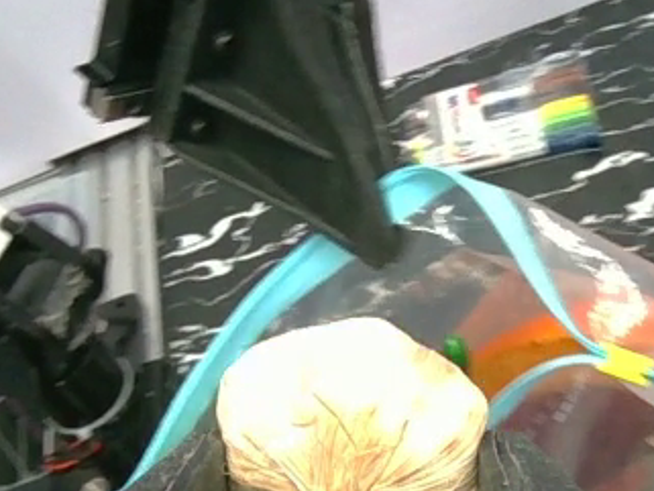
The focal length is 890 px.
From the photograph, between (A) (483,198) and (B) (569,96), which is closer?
(A) (483,198)

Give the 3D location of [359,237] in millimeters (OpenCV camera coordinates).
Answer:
(11, -2, 273)

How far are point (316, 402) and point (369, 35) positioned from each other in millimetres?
169

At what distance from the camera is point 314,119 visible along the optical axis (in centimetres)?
26.9

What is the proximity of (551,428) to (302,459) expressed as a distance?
141mm

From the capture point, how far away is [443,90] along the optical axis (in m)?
0.748

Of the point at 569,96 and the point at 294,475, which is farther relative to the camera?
the point at 569,96

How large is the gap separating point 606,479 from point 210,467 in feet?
0.596

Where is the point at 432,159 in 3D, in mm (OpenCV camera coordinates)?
(83, -65, 690)

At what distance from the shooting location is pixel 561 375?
0.238 metres

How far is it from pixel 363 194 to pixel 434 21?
1.894 ft

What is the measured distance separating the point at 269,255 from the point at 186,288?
6.9 centimetres

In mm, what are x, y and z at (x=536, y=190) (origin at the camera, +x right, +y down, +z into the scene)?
(154, -39, 641)

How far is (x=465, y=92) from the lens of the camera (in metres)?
0.738

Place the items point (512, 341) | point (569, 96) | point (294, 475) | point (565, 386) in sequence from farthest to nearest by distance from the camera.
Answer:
point (569, 96) > point (512, 341) > point (565, 386) > point (294, 475)

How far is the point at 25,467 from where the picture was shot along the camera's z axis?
0.607 metres

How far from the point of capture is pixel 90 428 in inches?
23.15

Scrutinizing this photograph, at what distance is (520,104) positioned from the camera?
70.5cm

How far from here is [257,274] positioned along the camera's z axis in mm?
673

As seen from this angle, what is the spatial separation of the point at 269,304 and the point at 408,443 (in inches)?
6.74

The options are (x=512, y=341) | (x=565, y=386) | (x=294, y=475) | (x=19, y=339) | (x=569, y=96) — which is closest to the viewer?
(x=294, y=475)

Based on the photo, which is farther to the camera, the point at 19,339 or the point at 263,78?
the point at 19,339

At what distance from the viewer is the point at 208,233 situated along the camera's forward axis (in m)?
0.730
